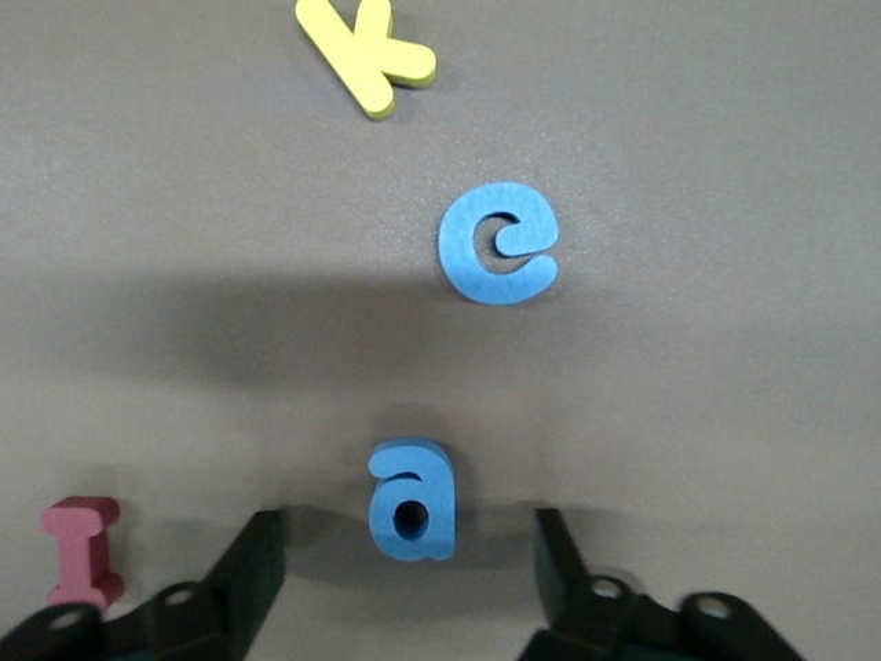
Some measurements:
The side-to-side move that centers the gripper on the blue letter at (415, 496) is 0.3 cm right.
